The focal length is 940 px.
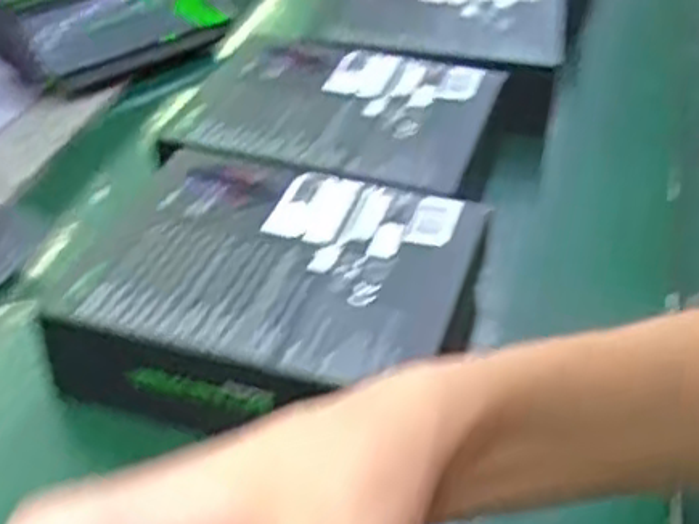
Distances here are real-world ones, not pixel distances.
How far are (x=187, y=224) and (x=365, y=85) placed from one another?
17.9 cm

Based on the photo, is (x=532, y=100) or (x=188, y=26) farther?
(x=188, y=26)

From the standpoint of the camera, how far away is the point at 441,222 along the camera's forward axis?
1.590 ft

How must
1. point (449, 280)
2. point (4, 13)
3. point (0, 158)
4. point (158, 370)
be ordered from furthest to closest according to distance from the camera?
1. point (4, 13)
2. point (0, 158)
3. point (449, 280)
4. point (158, 370)

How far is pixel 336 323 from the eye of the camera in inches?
16.78

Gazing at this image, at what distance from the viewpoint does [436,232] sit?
477 mm

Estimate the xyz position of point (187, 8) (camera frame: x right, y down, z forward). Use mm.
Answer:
(-127, -199, 736)

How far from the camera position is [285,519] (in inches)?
7.15

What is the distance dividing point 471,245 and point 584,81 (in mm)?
358

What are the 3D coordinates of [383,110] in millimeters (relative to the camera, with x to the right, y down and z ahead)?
(21, -93, 573)

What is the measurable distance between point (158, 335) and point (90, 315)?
3.2cm

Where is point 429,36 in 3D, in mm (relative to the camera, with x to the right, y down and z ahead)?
(62, -175, 730)

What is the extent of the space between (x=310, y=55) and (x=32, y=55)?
0.654 feet

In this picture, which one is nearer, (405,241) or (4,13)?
(405,241)

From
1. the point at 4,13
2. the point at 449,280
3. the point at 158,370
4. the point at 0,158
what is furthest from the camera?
the point at 4,13

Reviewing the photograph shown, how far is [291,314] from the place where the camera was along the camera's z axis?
1.380ft

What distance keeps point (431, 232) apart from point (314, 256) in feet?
0.20

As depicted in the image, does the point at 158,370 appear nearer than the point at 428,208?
Yes

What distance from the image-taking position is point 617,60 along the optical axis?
72.3 centimetres

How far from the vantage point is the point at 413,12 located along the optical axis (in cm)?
71.8

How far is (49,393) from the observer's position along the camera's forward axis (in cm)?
45.6

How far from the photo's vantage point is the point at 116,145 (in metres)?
0.64

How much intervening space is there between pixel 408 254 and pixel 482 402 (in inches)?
9.32
